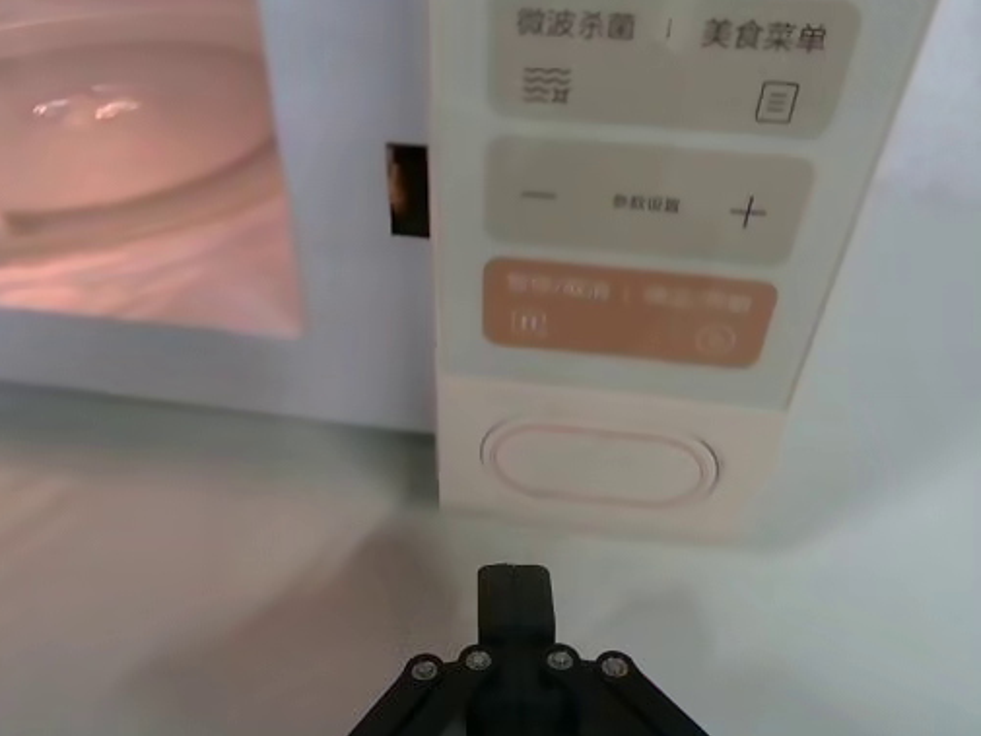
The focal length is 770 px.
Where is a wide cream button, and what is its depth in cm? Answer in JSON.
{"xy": [597, 465], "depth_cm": 18.6}
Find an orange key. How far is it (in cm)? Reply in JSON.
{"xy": [630, 315], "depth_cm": 15.7}
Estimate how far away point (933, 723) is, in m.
0.181
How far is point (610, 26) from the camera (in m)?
0.123
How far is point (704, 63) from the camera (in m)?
0.124
